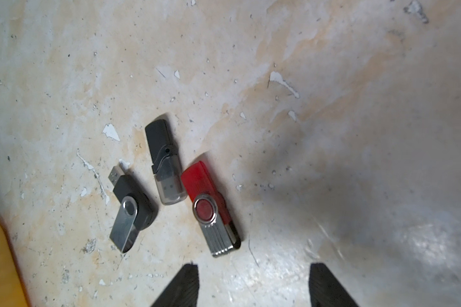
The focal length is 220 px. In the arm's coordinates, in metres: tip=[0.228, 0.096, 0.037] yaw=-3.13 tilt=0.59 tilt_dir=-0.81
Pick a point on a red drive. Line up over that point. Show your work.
Red drive: at (210, 211)
Going straight down, the gripper lands at: (275, 246)
Offset right in the image ≈ -0.037 m
Offset up in the image ≈ 0.017 m
Image right, in the arm's axes = (cos(yaw), sin(yaw)) = (cos(-3.13), sin(-3.13)) = (-1.000, -0.012)
Image up, in the arm's axes = (-sin(yaw), cos(yaw)) = (0.012, -1.000)
Move = offset right * image right + offset up * image up = -0.037 * (-1.000, -0.012) + 0.017 * (0.012, -1.000) = (0.037, -0.017) m
Goal = tip + move = (0.228, 0.096) + (0.037, -0.017) = (0.265, 0.079) m
Length of the move = sqrt(0.037^2 + (-0.017)^2) = 0.041 m
Lined up to begin with (within 0.02 m)? 0.041 >= 0.02, so no
